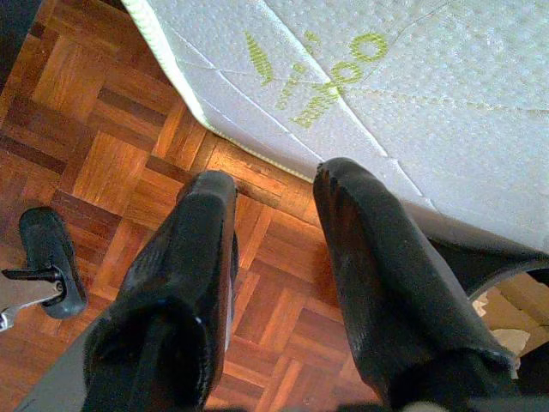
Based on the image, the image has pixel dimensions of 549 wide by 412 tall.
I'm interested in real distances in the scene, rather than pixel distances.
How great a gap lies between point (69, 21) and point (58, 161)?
0.251m

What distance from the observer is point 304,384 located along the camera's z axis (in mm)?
710

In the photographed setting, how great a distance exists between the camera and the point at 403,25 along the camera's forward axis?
138mm

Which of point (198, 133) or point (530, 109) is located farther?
point (198, 133)

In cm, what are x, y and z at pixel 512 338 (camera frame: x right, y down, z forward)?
(34.8, 20.0, 50.6)

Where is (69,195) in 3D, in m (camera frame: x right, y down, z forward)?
(-0.384, -0.012, 0.651)

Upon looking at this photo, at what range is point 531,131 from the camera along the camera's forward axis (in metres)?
0.173

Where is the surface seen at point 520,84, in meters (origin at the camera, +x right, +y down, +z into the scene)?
(0.100, -0.047, 0.141)

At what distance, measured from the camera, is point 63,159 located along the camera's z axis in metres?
0.644

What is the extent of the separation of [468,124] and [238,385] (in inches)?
26.73

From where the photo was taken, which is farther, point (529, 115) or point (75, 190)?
point (75, 190)

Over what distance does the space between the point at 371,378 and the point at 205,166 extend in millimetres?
620

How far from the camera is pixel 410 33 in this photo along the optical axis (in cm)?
14.1

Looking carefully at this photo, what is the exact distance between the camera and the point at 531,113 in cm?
15.8

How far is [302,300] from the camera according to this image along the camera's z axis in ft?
2.308

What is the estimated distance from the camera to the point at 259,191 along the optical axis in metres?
0.686

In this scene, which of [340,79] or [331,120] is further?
[331,120]

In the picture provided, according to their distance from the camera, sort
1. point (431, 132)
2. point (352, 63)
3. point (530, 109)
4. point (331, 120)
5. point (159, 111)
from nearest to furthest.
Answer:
point (530, 109) < point (352, 63) < point (431, 132) < point (331, 120) < point (159, 111)

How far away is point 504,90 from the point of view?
149 millimetres

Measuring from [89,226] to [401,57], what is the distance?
2.170ft

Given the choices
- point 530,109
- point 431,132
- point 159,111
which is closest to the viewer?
point 530,109

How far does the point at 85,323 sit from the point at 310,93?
2.216ft

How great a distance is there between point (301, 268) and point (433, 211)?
0.330 meters
